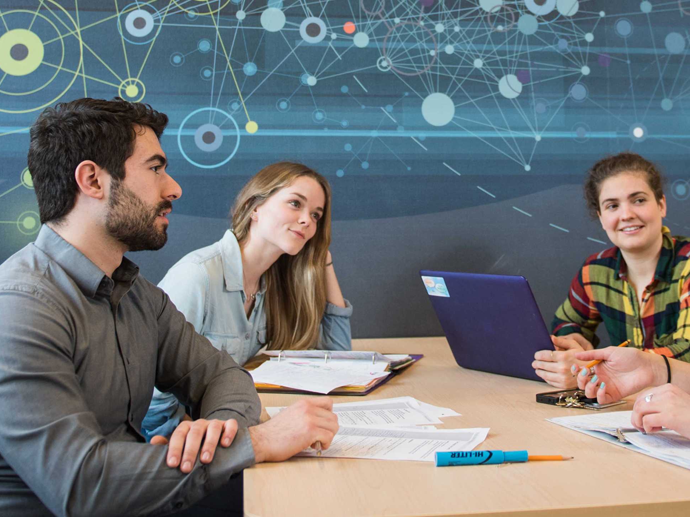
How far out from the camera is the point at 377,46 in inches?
103

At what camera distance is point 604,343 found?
8.97 feet

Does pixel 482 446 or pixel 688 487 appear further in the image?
pixel 482 446

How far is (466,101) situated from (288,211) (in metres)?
0.88

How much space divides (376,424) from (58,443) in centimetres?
55

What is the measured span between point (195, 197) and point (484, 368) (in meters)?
1.21

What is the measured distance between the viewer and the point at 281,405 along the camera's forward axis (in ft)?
4.97

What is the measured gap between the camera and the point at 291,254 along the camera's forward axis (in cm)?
231

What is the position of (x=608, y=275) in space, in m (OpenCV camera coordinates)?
(0.83, 0.05, 2.27)

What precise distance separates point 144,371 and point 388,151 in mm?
1452

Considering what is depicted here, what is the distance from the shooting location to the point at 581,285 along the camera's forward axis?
2.35 metres

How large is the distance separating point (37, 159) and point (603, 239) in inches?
80.6

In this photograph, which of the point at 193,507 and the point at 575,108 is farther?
the point at 575,108

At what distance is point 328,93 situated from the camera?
102 inches

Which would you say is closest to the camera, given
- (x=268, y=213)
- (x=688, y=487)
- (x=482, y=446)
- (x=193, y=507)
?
(x=688, y=487)

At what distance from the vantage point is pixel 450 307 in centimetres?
184

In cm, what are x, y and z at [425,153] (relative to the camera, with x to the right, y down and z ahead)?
(30, -38, 264)

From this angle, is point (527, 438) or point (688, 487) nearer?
point (688, 487)

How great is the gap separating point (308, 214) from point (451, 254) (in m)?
0.66

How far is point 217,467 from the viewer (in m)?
1.08

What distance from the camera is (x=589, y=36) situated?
2716 millimetres

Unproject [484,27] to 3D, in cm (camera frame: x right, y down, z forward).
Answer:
(51, -85, 267)

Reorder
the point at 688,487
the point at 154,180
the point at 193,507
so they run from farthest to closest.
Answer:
the point at 193,507
the point at 154,180
the point at 688,487
